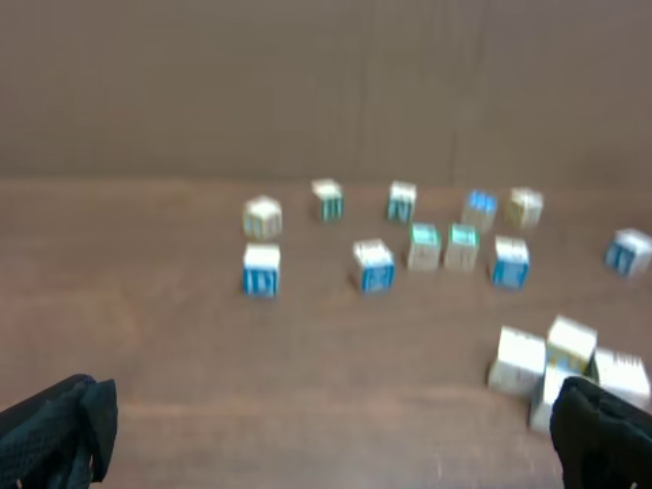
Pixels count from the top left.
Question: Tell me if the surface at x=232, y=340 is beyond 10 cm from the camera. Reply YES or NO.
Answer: YES

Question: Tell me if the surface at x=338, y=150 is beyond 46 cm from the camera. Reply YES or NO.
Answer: YES

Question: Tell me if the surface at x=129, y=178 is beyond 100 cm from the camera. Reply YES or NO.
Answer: NO

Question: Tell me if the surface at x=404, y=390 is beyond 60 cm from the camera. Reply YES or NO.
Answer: NO

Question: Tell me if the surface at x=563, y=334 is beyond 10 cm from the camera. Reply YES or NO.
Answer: YES

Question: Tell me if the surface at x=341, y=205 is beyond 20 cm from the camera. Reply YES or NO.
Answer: YES

